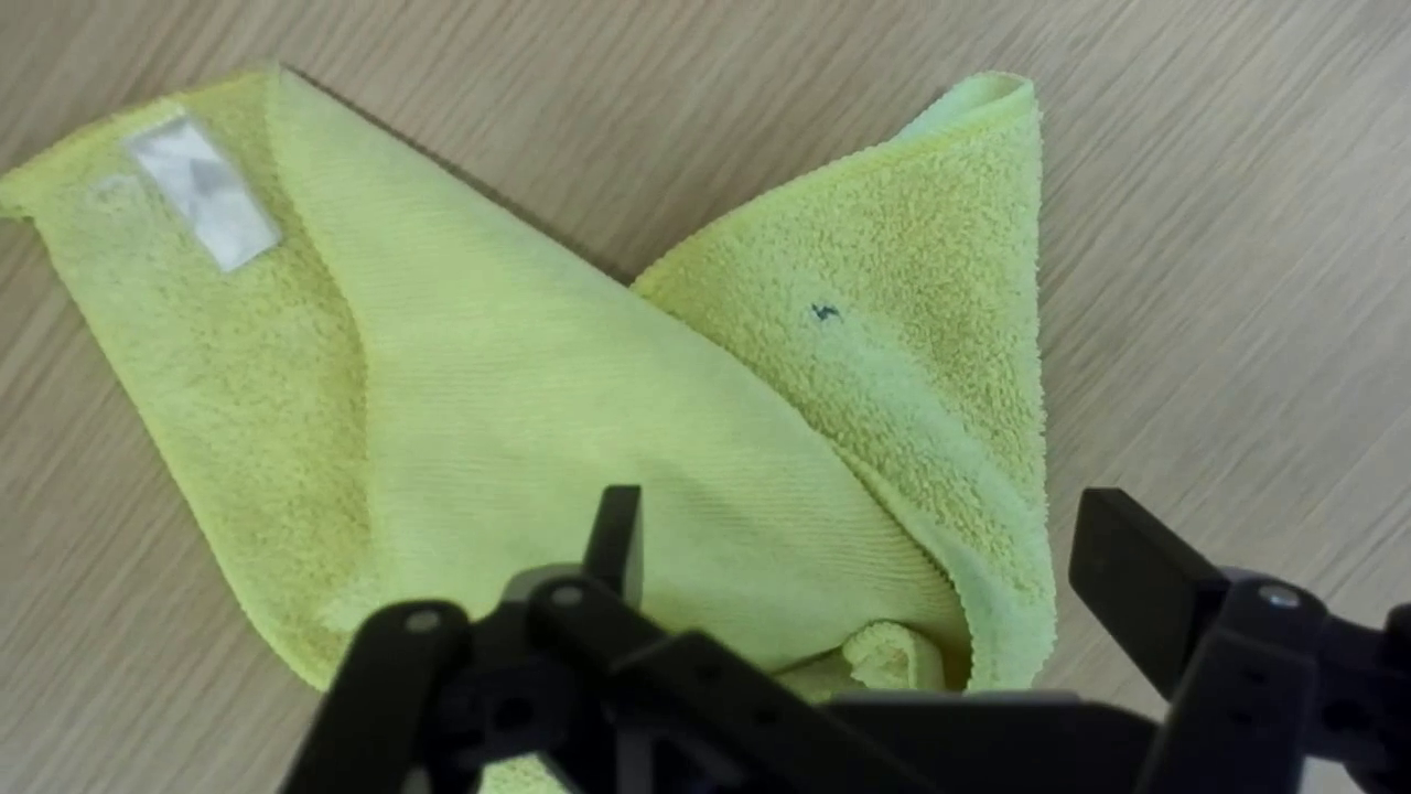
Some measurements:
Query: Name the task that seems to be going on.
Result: Folding or handling a cloth
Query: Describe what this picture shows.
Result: A rumpled, partly folded yellow-green cloth with a white tag lies on a wood-grain surface beneath a black robot gripper.
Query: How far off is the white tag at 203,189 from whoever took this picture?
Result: ~20.1 cm
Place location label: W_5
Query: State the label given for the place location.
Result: W_5
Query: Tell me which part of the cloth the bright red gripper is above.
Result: The gripper is black, not red, and it is over the lower part of the cloth.
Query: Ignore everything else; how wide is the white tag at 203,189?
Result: ~1.8 cm
